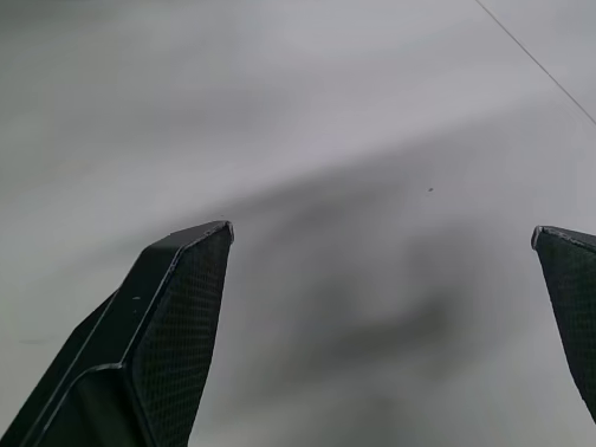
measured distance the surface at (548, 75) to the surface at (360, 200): 17 centimeters.
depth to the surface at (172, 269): 7 centimeters.
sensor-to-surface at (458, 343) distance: 17 centimeters.
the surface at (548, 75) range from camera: 28 centimeters.
